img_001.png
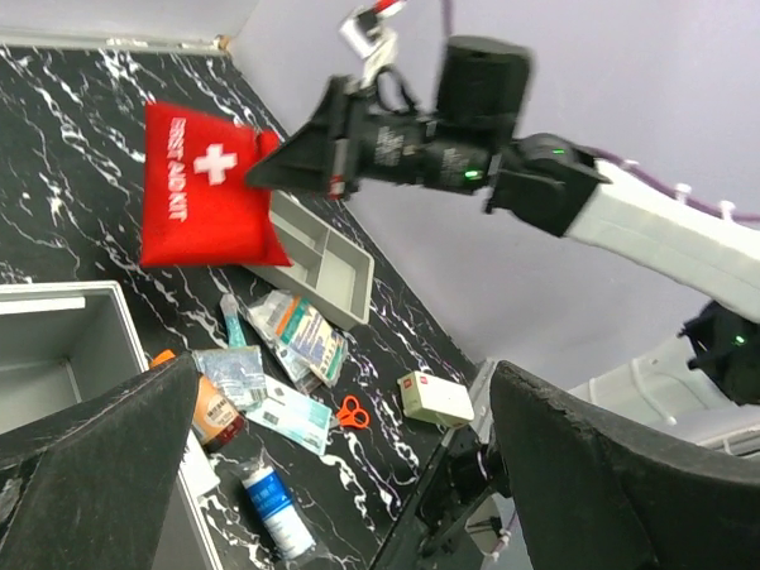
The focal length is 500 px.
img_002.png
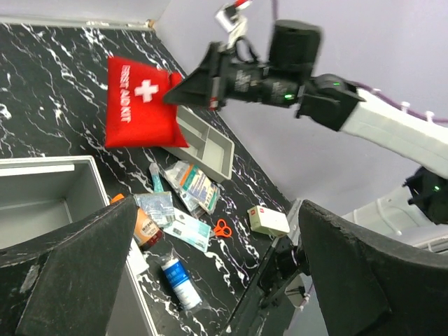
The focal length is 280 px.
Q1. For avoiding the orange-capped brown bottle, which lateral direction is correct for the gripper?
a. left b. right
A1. b.

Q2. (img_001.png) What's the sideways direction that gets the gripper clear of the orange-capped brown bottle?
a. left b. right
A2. b.

